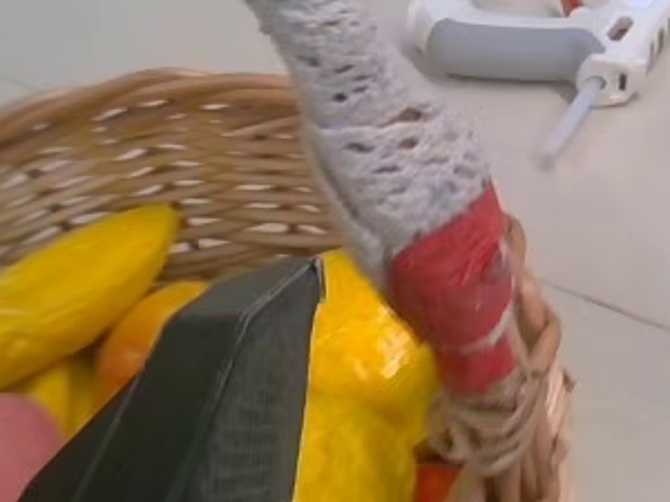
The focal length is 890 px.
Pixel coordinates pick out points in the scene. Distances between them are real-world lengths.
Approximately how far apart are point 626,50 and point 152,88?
20.5 cm

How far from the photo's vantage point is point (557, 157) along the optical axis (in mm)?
357

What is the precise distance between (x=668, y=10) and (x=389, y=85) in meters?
0.328

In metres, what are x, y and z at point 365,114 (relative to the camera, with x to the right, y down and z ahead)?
(0.004, -0.017, 0.108)

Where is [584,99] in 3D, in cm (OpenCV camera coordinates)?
(10.7, -6.5, 36.6)

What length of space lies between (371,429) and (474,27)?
24.9cm

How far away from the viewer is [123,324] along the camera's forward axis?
0.261m

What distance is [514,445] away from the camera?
14.2 cm

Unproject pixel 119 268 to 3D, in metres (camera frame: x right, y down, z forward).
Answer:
(-0.060, 0.005, 0.262)

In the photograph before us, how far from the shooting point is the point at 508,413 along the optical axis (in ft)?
0.438

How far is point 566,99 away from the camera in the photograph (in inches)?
15.19

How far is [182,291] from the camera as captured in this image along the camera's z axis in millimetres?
270

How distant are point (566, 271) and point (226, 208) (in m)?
0.119

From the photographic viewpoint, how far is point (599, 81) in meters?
0.366

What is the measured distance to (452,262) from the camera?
0.113 metres

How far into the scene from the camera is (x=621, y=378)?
0.271 meters

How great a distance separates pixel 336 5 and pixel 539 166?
0.864 feet
